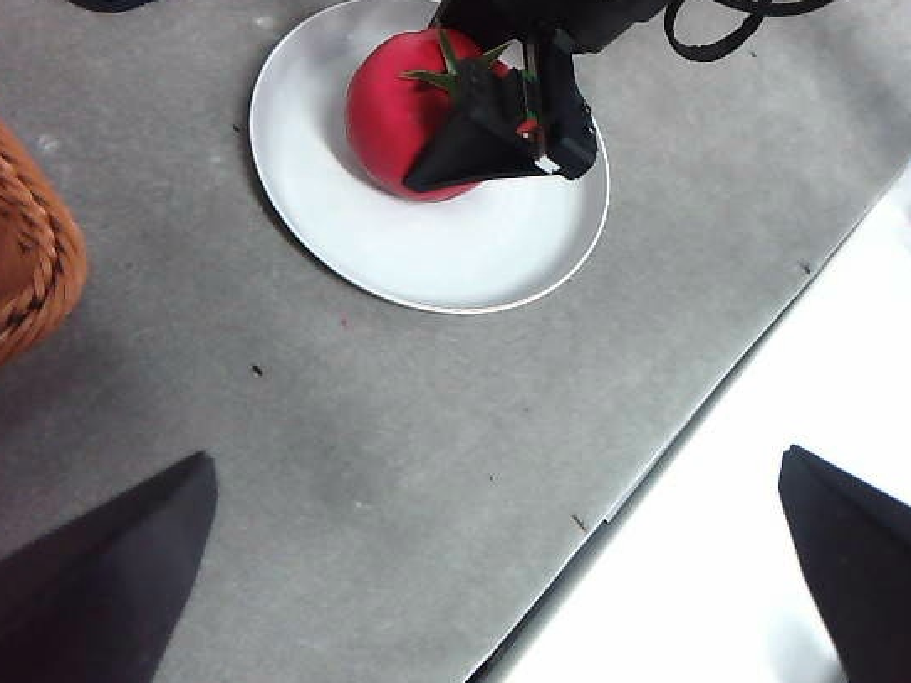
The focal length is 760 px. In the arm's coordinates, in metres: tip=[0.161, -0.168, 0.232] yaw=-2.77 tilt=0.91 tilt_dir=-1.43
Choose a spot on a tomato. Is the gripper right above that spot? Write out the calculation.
Tomato: at (391, 109)
Spot straight below the gripper: (351, 618)
Error right in the picture: about -0.011 m (measured parallel to the ground, though from here the point appears right of the landing spot)
Error up in the picture: about 0.197 m
Picture right, in the arm's axes = (cos(yaw), sin(yaw)) = (cos(-2.77), sin(-2.77)) = (-0.932, -0.363)
Picture up, in the arm's axes = (-sin(yaw), cos(yaw)) = (0.363, -0.932)
Move = error right * picture right + error up * picture up = -0.011 * (-0.932, -0.363) + 0.197 * (0.363, -0.932) = (0.082, -0.180) m
Target = tip + move = (0.161, -0.168) + (0.082, -0.180) = (0.243, -0.348) m
Distance to move = sqrt(0.082^2 + (-0.180)^2) = 0.198 m
Lined up (within 0.02 m)? 0.198 >= 0.02, so no
